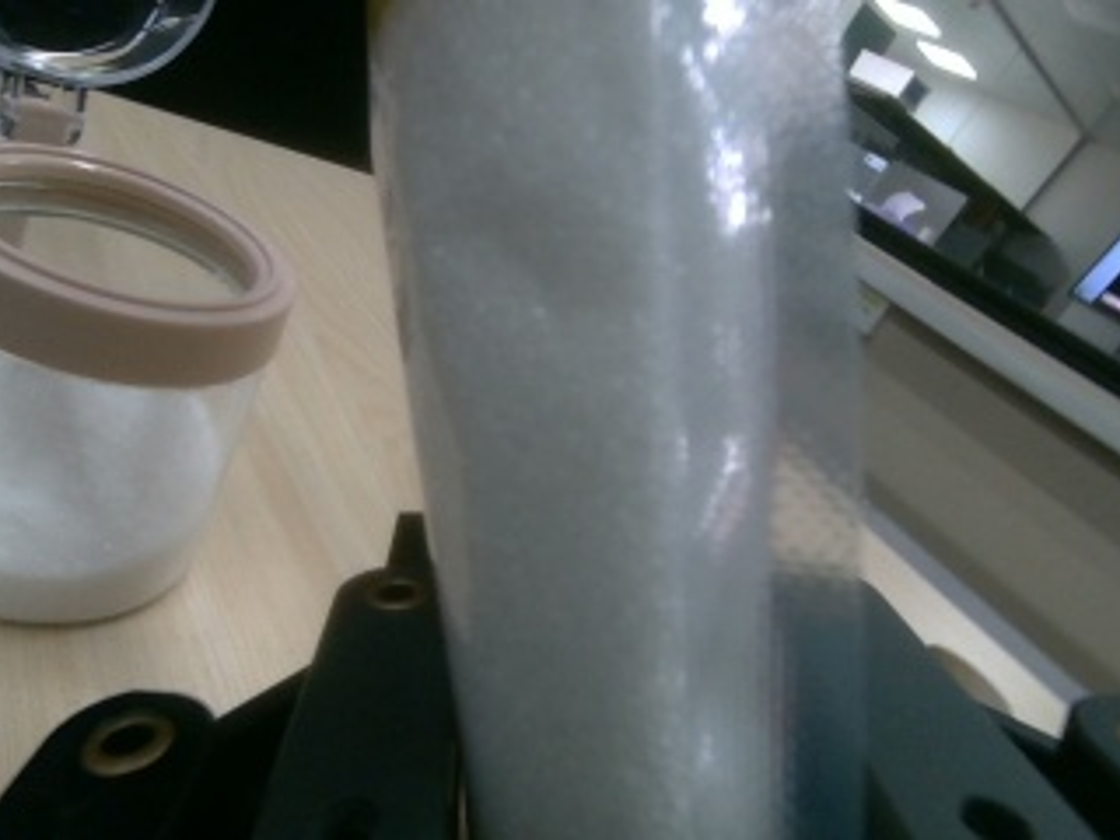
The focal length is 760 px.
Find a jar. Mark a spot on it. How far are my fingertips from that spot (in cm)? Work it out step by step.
Where the fingertips would meet: at (552, 479), depth: about 11.2 cm
Jar: at (92, 299), depth: about 13.8 cm
Ahead = object depth - fingertip depth = 13.8 - 11.2 = 2.6 cm
Right of the fingertips: about -8.2 cm
Down from the fingertips: about -3.1 cm
Distance = sqrt(ahead^2 + right^2 + down^2) = sqrt(2.6^2 + (-8.2)^2 + (-3.1)^2) = 9.1 cm
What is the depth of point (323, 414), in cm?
31.1
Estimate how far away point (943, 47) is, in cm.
259.3
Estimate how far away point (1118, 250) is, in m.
2.308
